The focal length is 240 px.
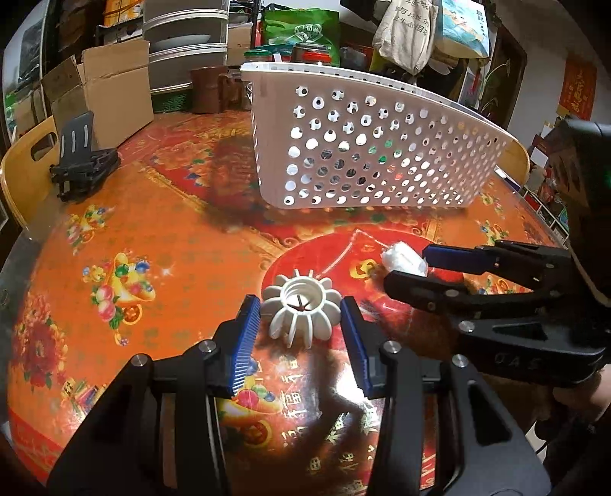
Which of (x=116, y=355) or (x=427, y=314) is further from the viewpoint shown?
(x=427, y=314)

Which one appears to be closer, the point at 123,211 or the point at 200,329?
the point at 200,329

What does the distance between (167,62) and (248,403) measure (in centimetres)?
64.3

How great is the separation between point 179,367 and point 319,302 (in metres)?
0.075

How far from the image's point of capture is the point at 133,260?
157 millimetres

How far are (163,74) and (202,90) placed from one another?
0.490 ft

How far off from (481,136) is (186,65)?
0.597 metres

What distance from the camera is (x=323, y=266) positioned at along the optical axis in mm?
175

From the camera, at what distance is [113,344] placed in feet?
0.352

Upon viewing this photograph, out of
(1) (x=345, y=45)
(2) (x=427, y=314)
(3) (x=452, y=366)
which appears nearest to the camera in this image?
(3) (x=452, y=366)

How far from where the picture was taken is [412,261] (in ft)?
0.501

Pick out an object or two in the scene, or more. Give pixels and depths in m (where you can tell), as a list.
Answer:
- white ribbed ball (301,309): 0.113 m
- table (153,229): 0.183 m
- white perforated basket (367,152): 0.162 m
- black folding stand (82,160)
- packet (405,258): 0.153 m
- cardboard box (111,87)

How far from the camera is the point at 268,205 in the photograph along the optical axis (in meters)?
0.220

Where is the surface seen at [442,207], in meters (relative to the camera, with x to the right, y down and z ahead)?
(0.180, -0.043, 0.255)

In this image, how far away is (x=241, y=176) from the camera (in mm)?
252

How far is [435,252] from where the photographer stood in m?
0.164

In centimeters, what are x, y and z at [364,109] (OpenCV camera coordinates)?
(4.3, -8.8, 13.4)

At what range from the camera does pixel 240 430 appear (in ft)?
0.298
